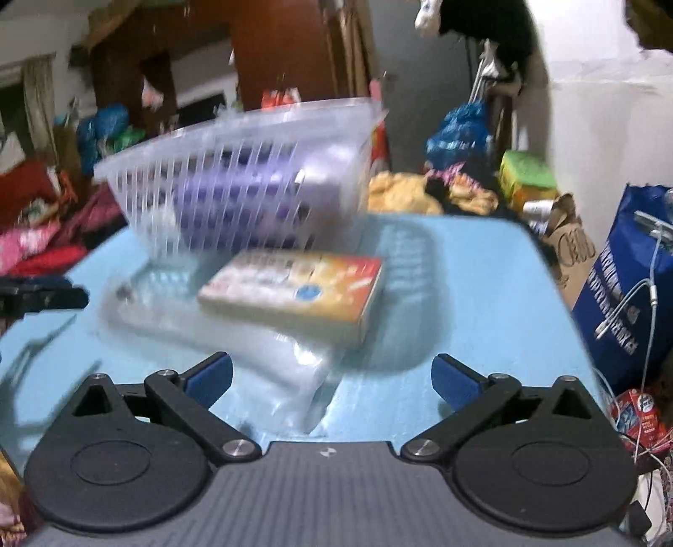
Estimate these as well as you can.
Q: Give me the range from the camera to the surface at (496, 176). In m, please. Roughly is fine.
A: About 1.02 m from the camera.
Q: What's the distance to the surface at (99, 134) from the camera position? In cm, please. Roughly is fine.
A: The surface at (99, 134) sits about 218 cm away.
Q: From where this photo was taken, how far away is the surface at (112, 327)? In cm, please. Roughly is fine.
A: 23 cm.
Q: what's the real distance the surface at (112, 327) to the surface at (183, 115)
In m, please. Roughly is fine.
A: About 3.16 m.
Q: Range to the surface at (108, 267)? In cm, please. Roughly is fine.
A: Estimated at 34 cm.
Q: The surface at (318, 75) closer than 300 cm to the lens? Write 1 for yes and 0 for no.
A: 1
